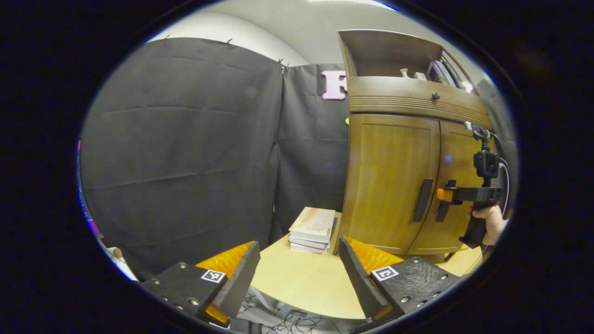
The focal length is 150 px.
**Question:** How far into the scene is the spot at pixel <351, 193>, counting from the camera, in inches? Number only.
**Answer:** 19.9

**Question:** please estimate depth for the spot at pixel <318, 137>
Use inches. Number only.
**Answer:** 44.8

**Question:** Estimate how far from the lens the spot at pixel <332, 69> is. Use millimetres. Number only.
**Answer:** 1072

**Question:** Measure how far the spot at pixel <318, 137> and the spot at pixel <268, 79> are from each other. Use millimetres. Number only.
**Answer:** 752

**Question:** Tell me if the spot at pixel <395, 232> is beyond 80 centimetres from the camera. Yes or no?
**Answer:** no

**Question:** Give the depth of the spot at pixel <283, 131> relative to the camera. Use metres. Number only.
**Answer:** 1.192

